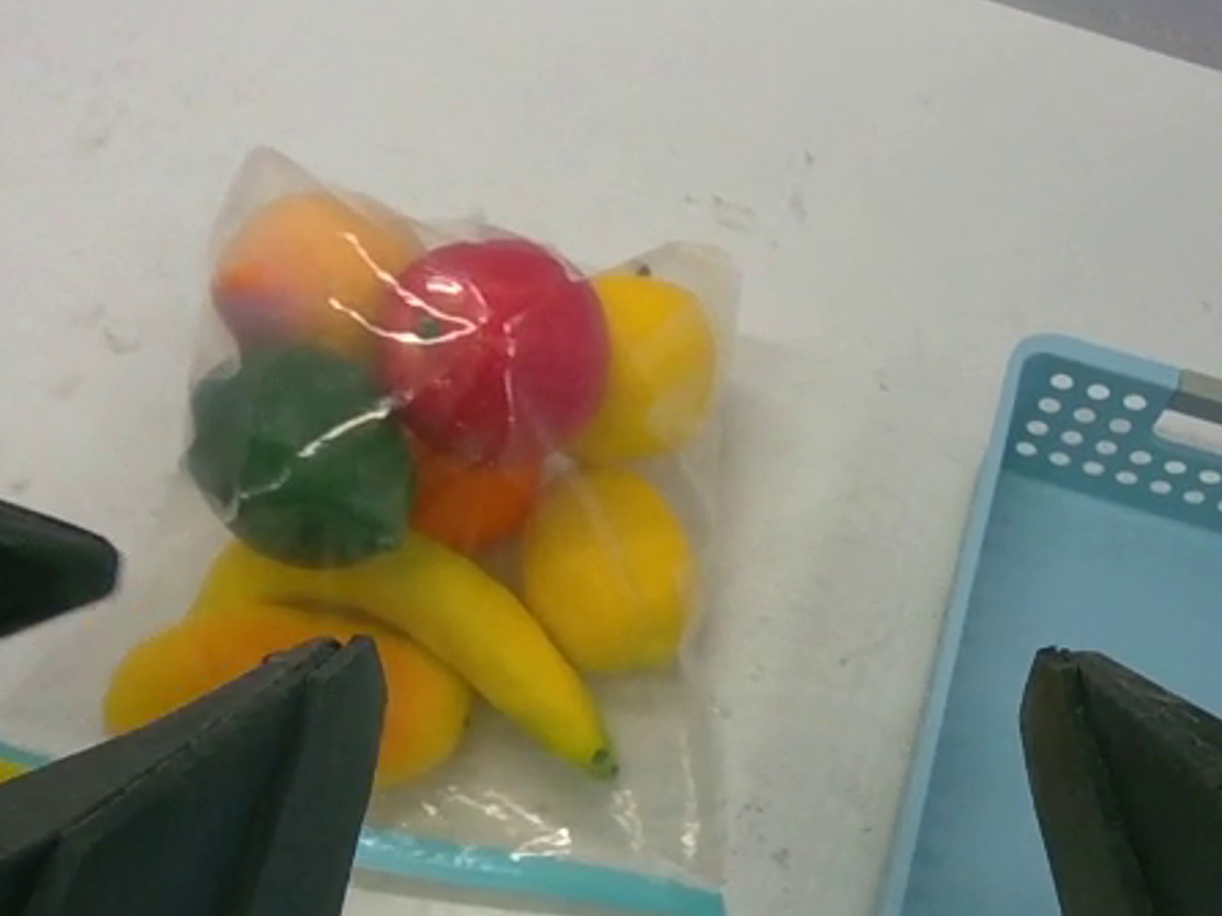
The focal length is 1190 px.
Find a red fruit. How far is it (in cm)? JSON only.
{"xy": [493, 324], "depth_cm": 37.2}
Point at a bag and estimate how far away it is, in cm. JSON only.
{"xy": [444, 477], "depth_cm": 39.5}
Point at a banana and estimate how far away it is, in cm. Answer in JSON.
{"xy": [419, 586], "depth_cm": 41.0}
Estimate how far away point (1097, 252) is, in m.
0.59
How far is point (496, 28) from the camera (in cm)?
63.4
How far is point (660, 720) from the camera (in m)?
0.47
